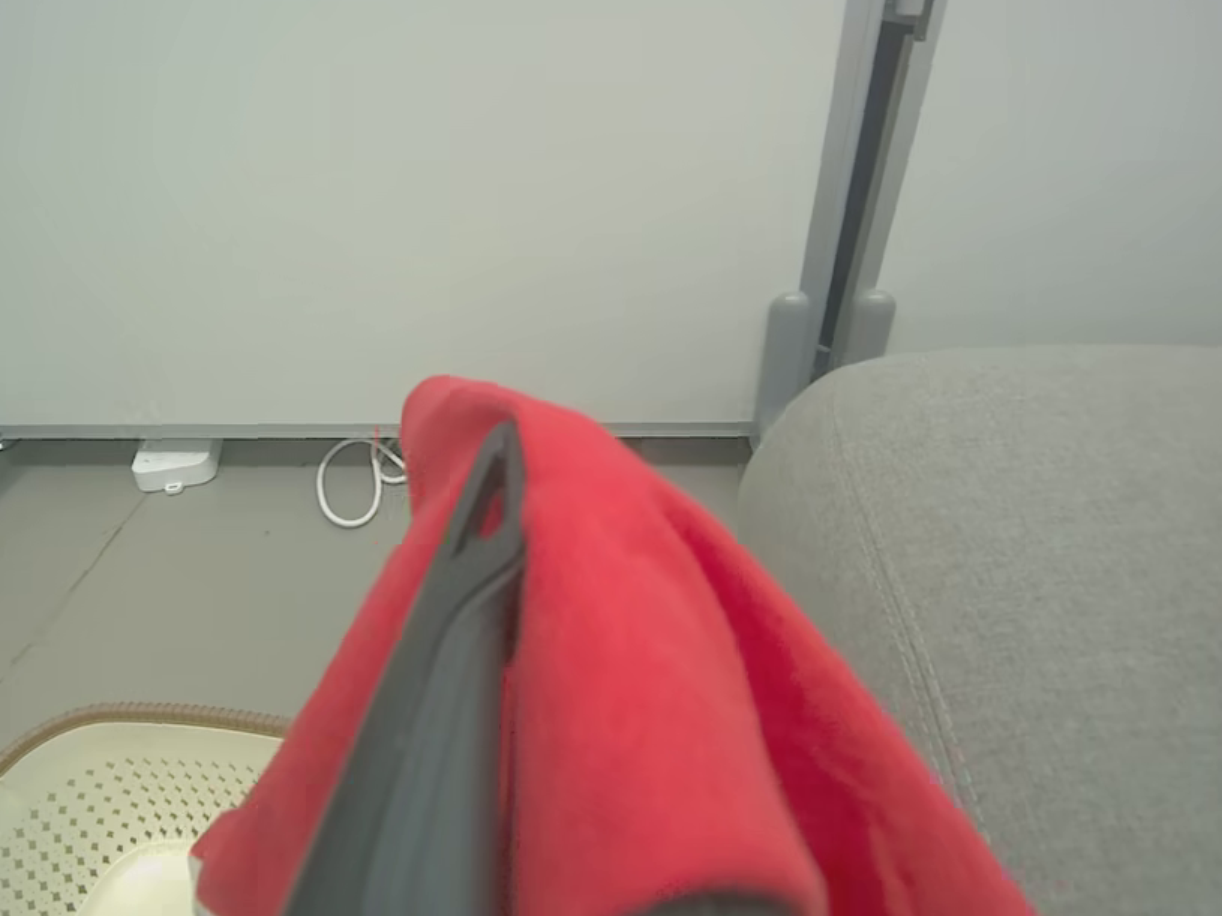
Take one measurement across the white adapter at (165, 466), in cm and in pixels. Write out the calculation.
Physical size ≈ 10.2 cm
Endpoints: (132, 466), (218, 466)
Size in pixels = 218 − 132 = 86 px
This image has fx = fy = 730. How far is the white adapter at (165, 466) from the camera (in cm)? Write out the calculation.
Distance from the camera = focal length × physical size / size in pixels = 730 × 10.2 / 86 = 86.6 cm
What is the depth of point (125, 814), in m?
0.517
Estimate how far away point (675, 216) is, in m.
0.688
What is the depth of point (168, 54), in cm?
62.8
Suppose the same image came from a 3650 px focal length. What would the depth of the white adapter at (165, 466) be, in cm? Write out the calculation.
Distance from the camera = focal length × physical size / size in pixels = 3650 × 10.2 / 86 = 432.9 cm
